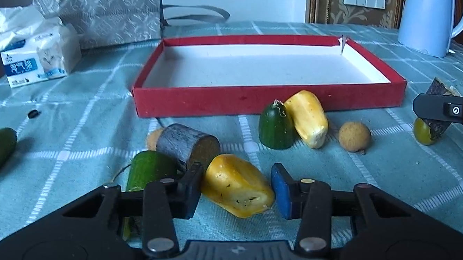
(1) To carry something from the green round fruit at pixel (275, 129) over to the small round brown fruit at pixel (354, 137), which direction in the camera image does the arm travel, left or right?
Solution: right
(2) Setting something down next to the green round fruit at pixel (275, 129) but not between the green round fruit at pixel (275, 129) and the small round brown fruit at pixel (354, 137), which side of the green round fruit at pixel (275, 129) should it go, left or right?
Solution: left
